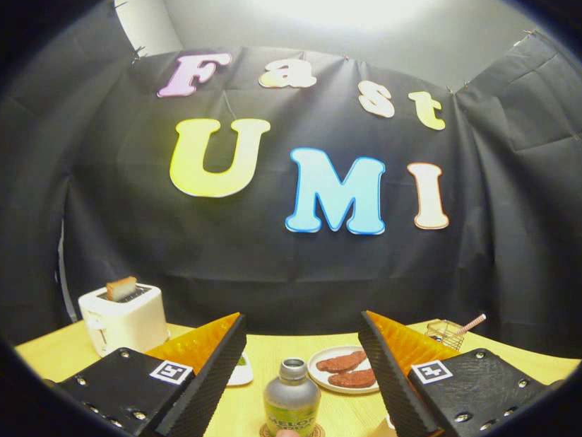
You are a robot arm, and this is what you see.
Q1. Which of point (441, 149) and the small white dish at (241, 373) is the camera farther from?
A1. Point (441, 149).

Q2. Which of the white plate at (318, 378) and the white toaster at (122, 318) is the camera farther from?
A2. The white plate.

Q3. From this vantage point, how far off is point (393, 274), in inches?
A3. 26.2 in.

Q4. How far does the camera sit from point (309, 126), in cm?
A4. 72.4 cm.

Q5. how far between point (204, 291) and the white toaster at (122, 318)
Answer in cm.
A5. 33.0 cm.

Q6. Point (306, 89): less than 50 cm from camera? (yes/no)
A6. No.

